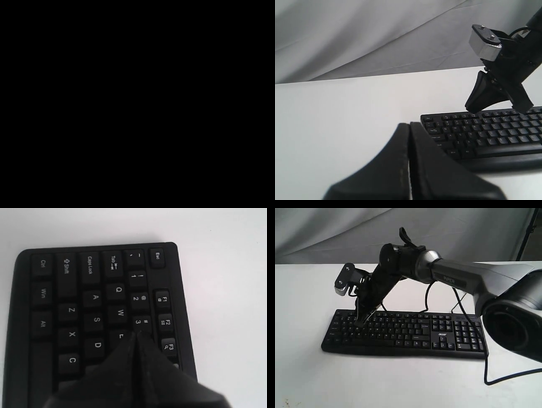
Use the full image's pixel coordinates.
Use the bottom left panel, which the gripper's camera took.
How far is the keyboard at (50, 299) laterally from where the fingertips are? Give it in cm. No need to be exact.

left 7

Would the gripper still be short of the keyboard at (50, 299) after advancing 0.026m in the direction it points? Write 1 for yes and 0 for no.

1

